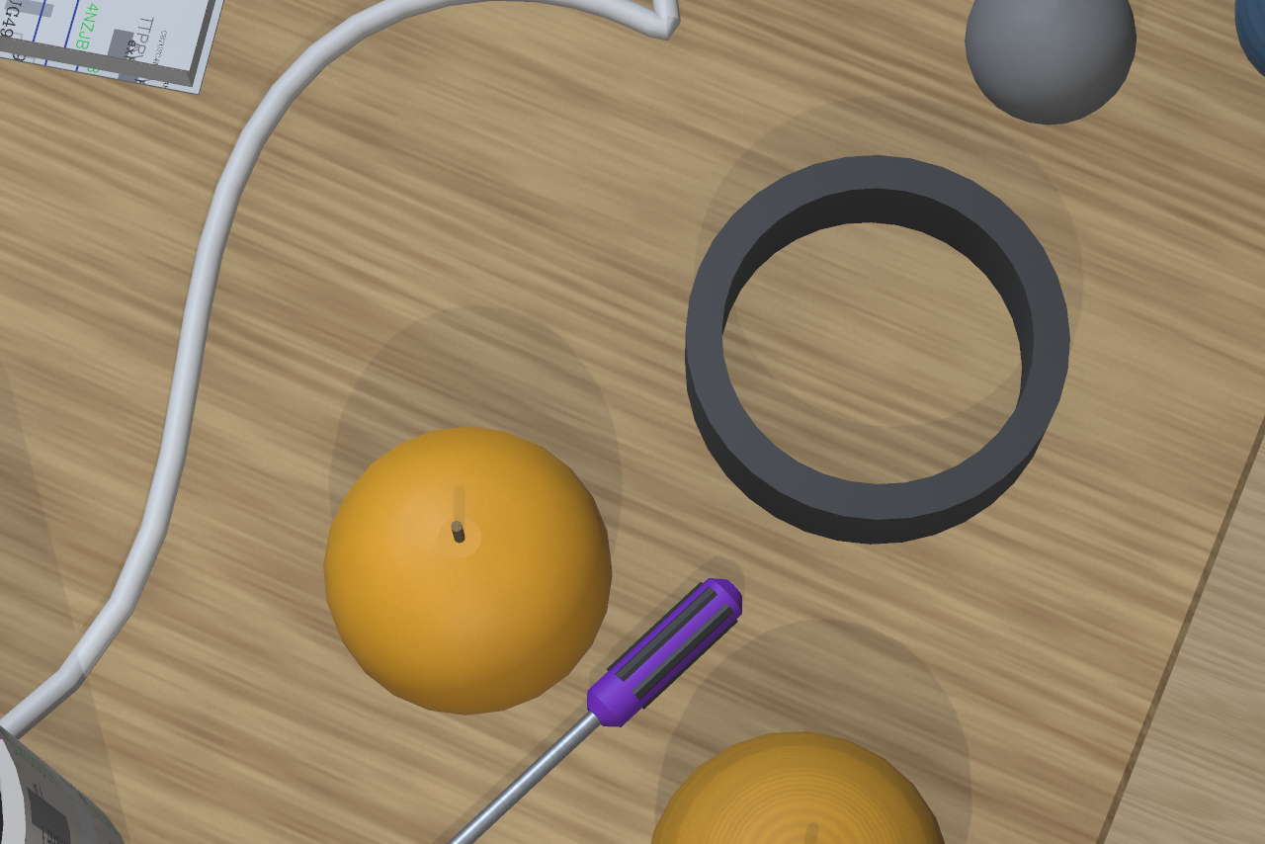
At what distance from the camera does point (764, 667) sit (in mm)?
689

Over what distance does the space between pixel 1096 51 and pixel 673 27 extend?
11.1 cm

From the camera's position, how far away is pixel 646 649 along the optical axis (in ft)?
2.223

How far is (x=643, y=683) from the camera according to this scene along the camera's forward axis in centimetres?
67.6

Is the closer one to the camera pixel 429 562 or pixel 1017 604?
pixel 429 562

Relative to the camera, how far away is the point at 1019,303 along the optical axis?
2.300 feet

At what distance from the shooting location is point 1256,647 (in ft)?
4.681

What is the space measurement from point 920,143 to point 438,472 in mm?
168

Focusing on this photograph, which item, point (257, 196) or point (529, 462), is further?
point (257, 196)

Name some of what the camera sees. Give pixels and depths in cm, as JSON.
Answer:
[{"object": "screwdriver", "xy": [631, 684], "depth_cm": 67.5}]

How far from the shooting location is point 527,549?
63.6 cm

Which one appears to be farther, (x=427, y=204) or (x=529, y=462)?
(x=427, y=204)

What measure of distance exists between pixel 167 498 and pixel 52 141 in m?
0.104

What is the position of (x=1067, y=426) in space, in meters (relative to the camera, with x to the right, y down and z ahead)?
(0.109, 0.001, 0.706)

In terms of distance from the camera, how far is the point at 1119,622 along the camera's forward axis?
69.1 cm

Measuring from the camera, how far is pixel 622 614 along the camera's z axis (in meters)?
0.693

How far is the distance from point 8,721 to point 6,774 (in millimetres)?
135

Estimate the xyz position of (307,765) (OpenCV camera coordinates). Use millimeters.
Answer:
(-79, 83, 683)
